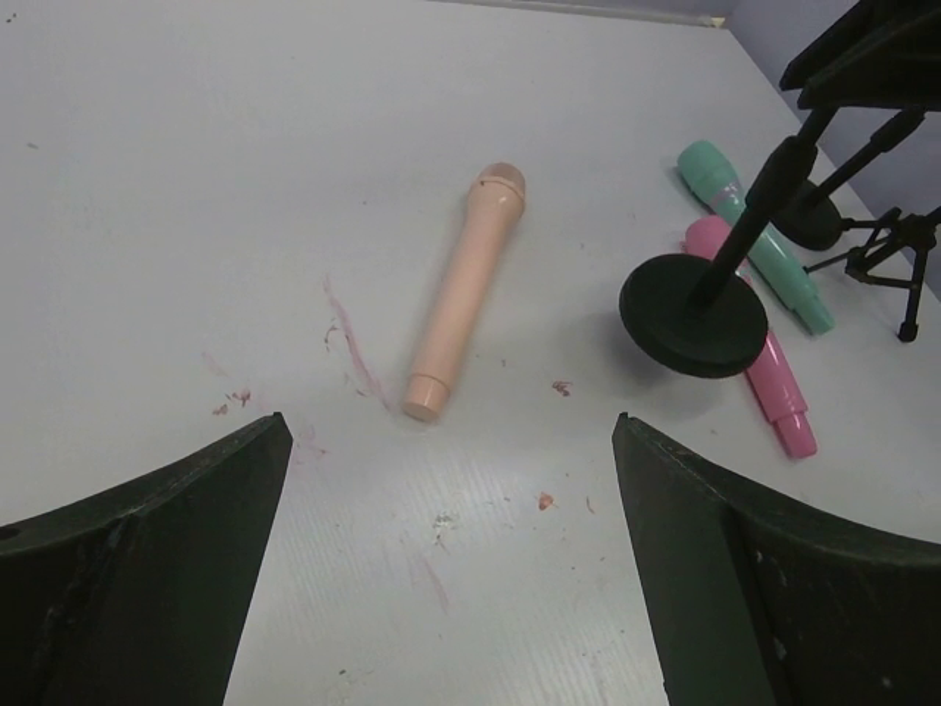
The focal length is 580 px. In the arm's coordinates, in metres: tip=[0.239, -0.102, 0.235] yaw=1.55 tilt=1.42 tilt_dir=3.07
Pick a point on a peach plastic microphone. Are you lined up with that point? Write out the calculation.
Peach plastic microphone: pixel (497, 191)
Where the gripper would land if lowered vertically: (340, 582)
Gap right in the picture ~ 0.085 m
Gap up in the picture ~ 0.291 m
Picture right, in the arm's axes = (cos(yaw), sin(yaw)) = (cos(1.55), sin(1.55)) = (0.021, 1.000)
Picture up, in the arm's axes = (-sin(yaw), cos(yaw)) = (-1.000, 0.021)
Move = gap right * picture right + gap up * picture up = 0.085 * (0.021, 1.000) + 0.291 * (-1.000, 0.021) = (-0.289, 0.091) m
Goal = tip + move = (0.239, -0.102) + (-0.289, 0.091) = (-0.050, -0.011) m
Distance to move = sqrt((-0.289)**2 + 0.091**2) = 0.303 m
Lined up (within 0.02 m)? 0.303 >= 0.02, so no
